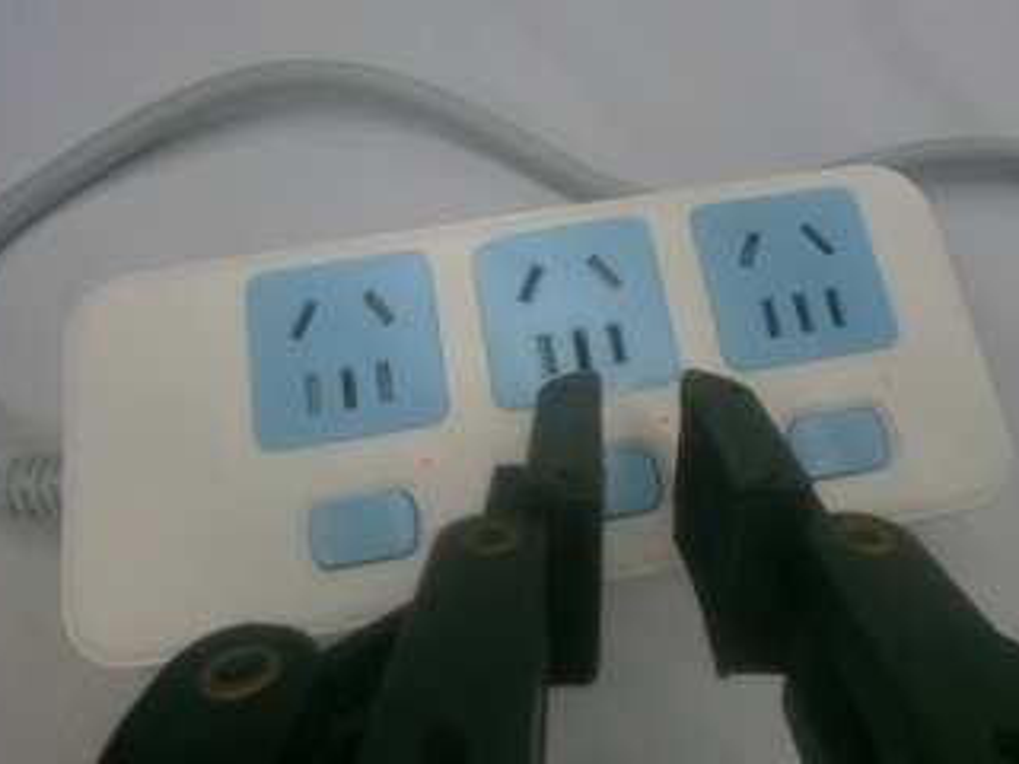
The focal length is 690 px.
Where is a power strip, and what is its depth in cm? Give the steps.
Location: (192, 526)
Edge pixels: (64, 483), (970, 324)
Size in the image = √((970 - 64)² + (483 - 324)²) = 920 px
Real size ≈ 16.4 cm
Distance = focal length × real size / size in the image = 690 × 16.4 / 920 = 12.3 cm
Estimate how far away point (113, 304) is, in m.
0.125
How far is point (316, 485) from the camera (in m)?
0.116
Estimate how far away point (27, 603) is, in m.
0.137
